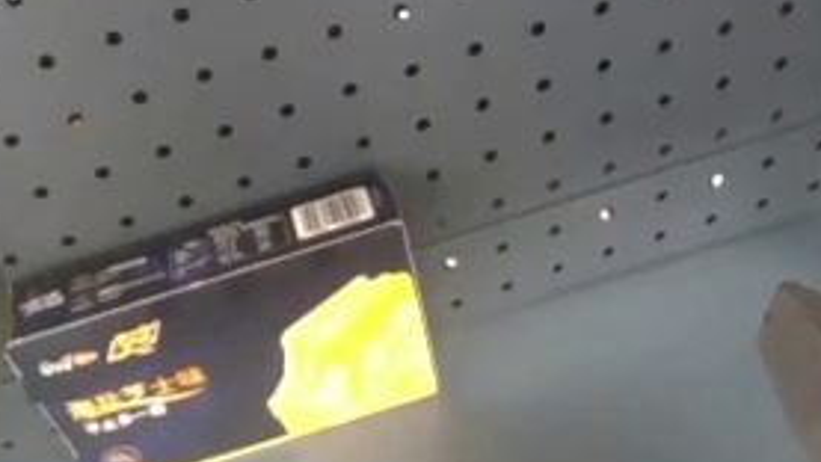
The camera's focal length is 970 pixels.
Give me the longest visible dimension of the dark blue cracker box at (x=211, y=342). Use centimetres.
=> Approx. 16.3 centimeters
